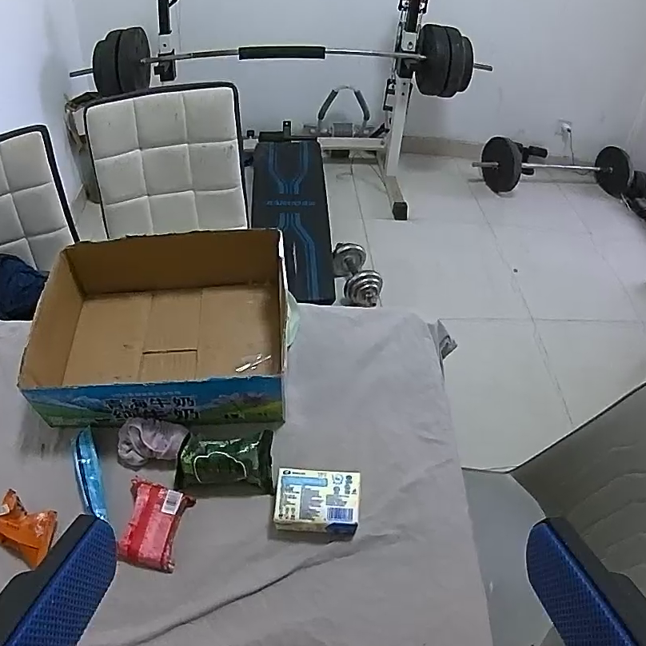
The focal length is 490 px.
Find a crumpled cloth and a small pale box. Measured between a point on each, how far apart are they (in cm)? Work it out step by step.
Crumpled cloth: pixel (151, 436), depth ≈ 44.0 cm
Small pale box: pixel (317, 503), depth ≈ 40.1 cm
Gap in the image plane ≈ 16.4 cm
Depth gap = 44.0 - 40.1 = 3.9 cm
Total distance = √(gap in the image plane² + depth gap²) = √(16.4² + 3.9²) = 16.9 cm
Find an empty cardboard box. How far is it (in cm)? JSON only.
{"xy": [164, 323], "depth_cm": 56.1}
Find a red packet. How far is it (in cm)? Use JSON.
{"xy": [155, 524], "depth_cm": 38.5}
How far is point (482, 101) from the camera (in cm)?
209.1
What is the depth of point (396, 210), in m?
2.014
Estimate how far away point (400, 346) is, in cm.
52.3
